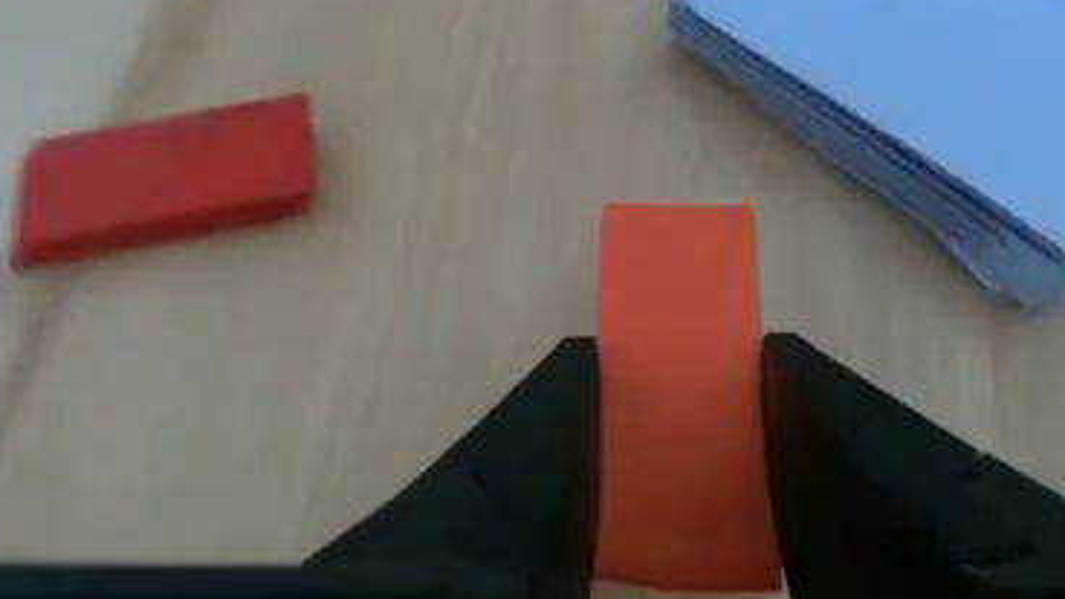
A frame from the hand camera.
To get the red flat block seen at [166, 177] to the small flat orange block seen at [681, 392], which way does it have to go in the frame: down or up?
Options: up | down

down

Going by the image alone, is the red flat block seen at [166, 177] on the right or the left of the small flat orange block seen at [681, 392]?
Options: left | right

left

